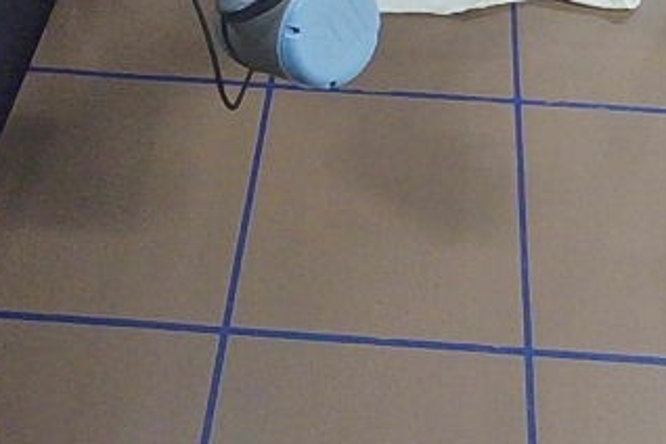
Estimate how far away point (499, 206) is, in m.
1.124
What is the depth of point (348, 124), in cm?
120.4
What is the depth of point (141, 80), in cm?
125.6
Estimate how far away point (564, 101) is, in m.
1.232
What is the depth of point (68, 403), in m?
0.965
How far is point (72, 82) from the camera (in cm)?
125.1
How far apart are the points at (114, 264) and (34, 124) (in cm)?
28.6
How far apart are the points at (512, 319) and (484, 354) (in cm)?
6.2
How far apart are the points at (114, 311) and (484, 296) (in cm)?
49.7
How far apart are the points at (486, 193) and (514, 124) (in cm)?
13.4
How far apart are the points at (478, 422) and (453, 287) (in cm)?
17.5
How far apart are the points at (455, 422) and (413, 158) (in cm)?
38.4
